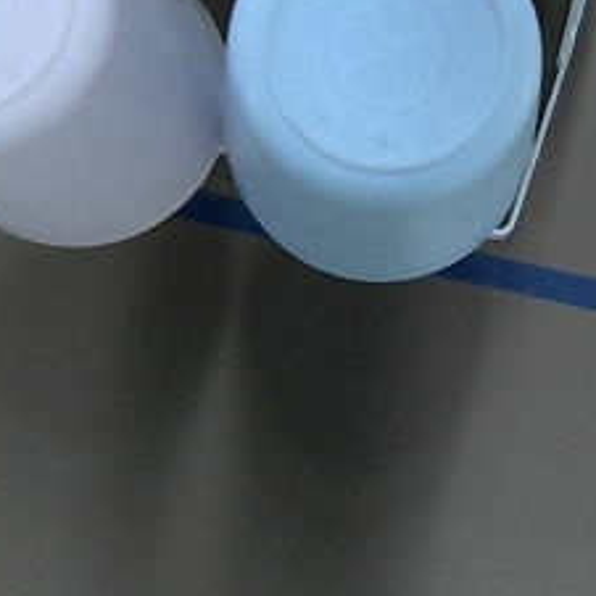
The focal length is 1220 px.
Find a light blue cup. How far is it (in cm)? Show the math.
Location: (386, 38)
Endpoints: (228, 90), (539, 90)
Apparent size = 539 - 228 = 311 px
True size ≈ 5.7 cm
Depth = focal length × true size / apparent size = 1220 × 5.7 / 311 = 22.4 cm
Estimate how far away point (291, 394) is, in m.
0.378
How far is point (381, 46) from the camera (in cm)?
22.1
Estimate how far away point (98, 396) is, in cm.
37.9
